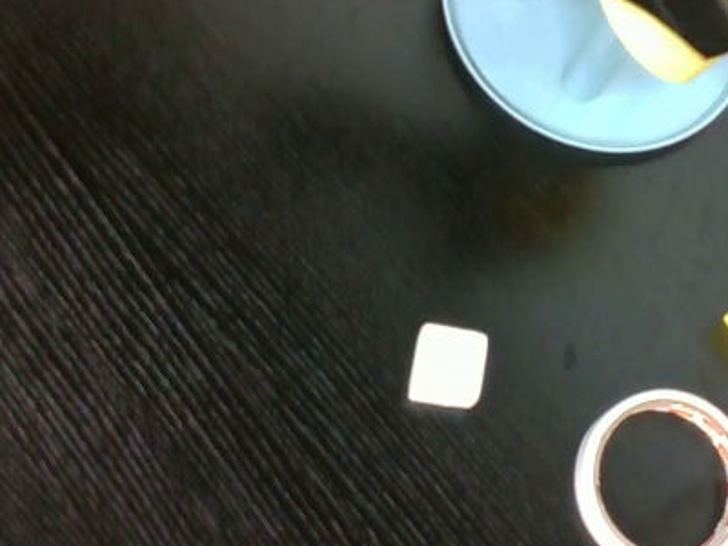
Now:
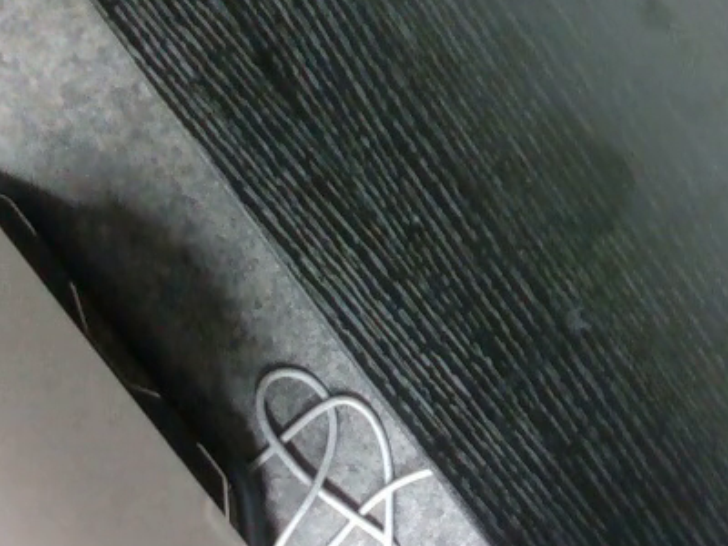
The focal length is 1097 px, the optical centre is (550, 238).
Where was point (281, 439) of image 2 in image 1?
out of view
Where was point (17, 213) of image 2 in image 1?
out of view
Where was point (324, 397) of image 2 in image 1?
out of view
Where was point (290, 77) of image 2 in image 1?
out of view
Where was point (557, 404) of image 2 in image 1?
out of view
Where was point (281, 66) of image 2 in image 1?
out of view
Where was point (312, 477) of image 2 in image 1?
out of view
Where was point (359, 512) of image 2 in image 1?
out of view
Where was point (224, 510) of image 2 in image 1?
out of view
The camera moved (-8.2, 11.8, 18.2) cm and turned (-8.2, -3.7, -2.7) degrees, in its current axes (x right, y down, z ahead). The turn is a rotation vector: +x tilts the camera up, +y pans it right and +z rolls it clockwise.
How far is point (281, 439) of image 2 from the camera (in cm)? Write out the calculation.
Same point in image 1: out of view, so can't triangulate
Estimated depth: about 111.7 cm
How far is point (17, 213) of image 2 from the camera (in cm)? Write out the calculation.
Same point in image 1: out of view, so can't triangulate
Estimated depth: about 110.0 cm
